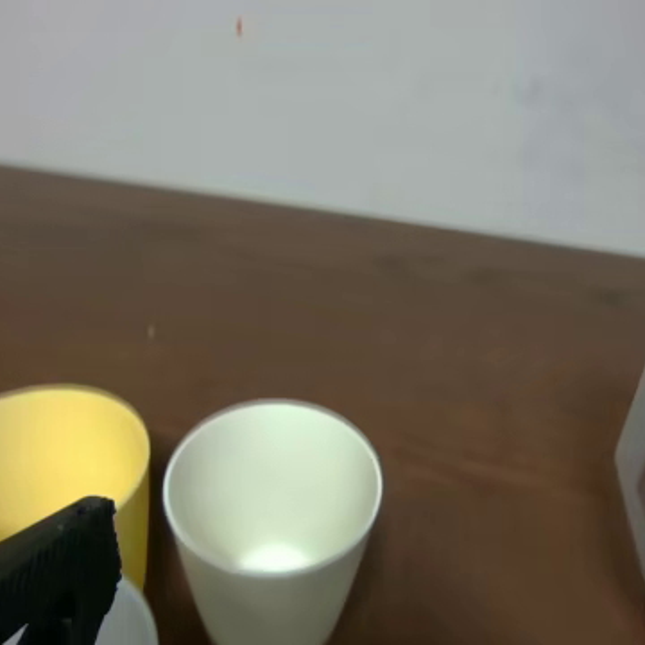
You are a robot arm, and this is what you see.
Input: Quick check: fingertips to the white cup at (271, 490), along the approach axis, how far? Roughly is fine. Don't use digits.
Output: Twelve centimetres
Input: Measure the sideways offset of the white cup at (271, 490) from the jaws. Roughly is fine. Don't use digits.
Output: Five centimetres to the left
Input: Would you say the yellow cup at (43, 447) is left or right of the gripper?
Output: Left
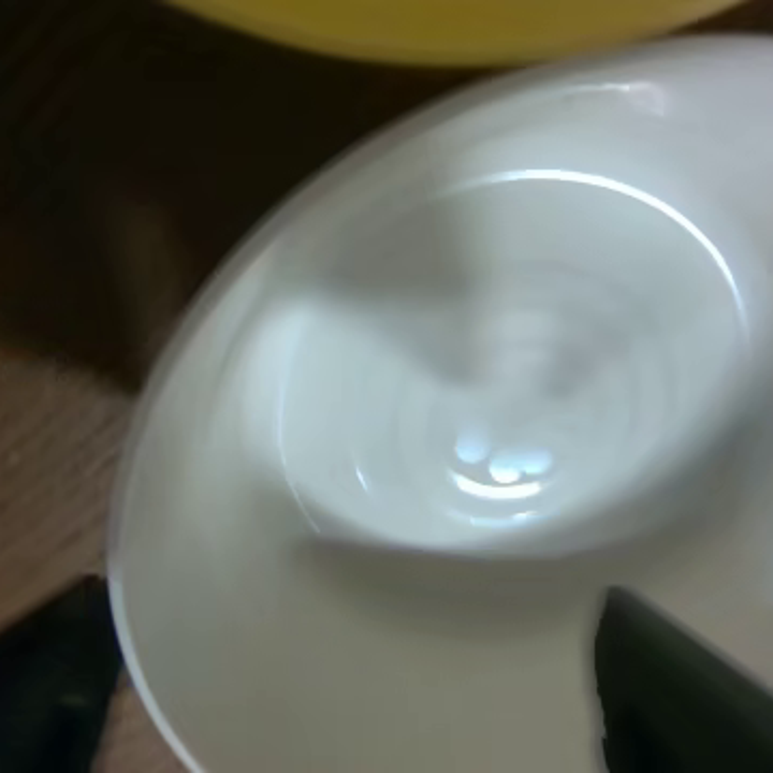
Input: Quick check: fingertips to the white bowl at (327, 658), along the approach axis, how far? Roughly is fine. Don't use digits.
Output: Two centimetres
